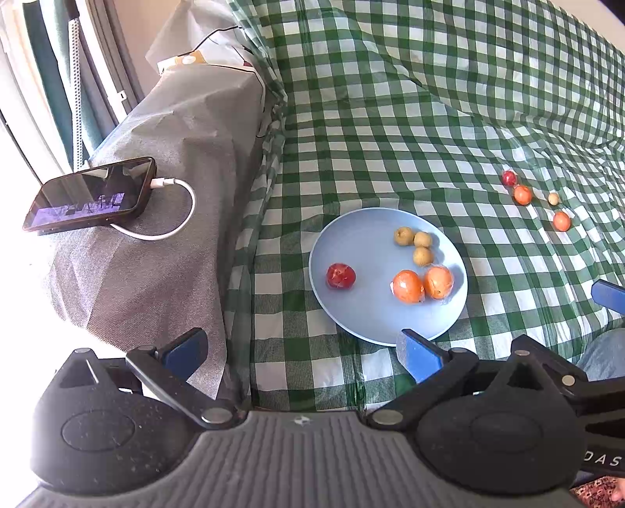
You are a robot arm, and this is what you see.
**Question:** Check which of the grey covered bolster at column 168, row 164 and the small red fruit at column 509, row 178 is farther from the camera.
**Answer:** The small red fruit

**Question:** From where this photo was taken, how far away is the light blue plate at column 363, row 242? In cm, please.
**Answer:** 37.4 cm

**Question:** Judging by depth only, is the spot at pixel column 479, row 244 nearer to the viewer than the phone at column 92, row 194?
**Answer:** No

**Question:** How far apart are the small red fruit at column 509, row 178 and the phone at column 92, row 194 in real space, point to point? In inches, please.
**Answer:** 25.0 in

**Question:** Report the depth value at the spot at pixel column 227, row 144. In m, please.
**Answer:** 0.349 m

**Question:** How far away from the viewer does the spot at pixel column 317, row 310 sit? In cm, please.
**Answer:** 32.6 cm

